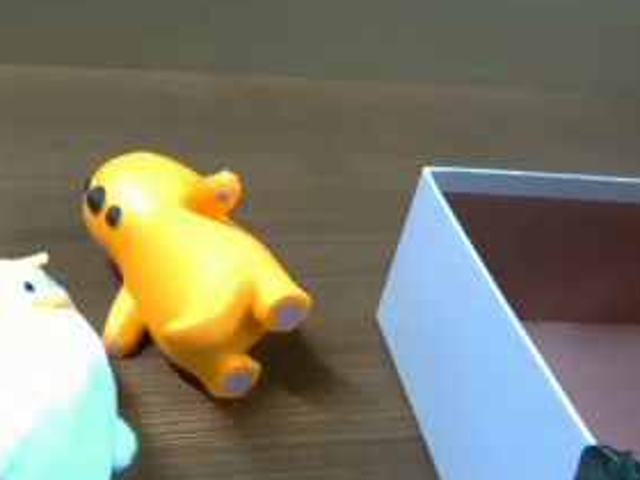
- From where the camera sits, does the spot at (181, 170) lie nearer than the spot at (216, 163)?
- Yes.
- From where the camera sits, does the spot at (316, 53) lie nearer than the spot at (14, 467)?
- No.
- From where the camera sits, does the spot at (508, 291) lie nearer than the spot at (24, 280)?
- No.
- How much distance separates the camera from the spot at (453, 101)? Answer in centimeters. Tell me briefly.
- Looks like 65.8 centimeters.
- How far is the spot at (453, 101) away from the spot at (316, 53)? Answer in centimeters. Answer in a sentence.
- I'd say 12.6 centimeters.
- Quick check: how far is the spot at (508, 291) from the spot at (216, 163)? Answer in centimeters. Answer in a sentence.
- I get 20.6 centimeters.
